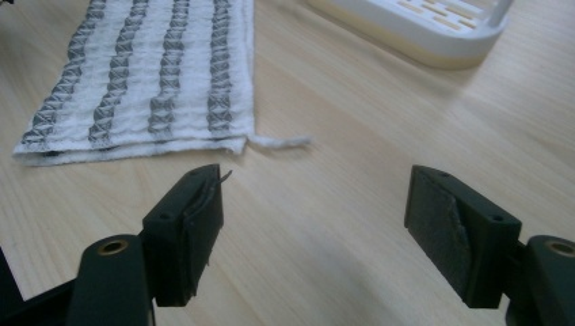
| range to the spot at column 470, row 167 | 6 in |
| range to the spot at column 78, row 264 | 6 in |
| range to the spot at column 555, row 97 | 7 in |
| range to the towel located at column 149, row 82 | 8 in |
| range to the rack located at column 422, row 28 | 8 in |
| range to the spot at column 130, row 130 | 7 in |
